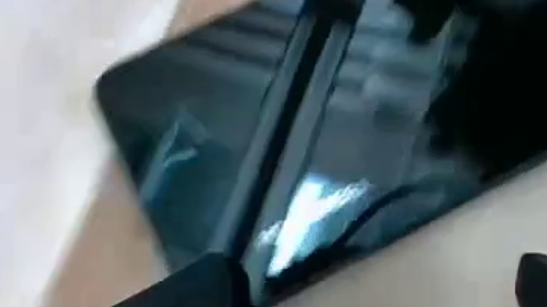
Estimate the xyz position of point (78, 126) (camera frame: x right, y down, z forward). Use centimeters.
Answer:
(-7.3, -1.0, 19.8)

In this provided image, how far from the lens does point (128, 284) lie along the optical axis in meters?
0.17

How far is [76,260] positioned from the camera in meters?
0.18

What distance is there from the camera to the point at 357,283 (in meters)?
0.17

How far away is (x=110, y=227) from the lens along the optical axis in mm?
183

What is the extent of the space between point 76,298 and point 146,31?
0.11 meters

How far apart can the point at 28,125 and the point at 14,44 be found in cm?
3.6

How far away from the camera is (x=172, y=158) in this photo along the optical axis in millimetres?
184

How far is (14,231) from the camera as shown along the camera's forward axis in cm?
18.3

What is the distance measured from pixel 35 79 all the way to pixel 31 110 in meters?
0.01

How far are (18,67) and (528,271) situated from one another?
0.646 feet

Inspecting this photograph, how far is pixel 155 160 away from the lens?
7.27 inches

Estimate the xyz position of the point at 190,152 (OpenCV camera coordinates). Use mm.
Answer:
(-29, 0, 184)

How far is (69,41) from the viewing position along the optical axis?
212mm

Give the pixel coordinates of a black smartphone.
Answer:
[409, 116]
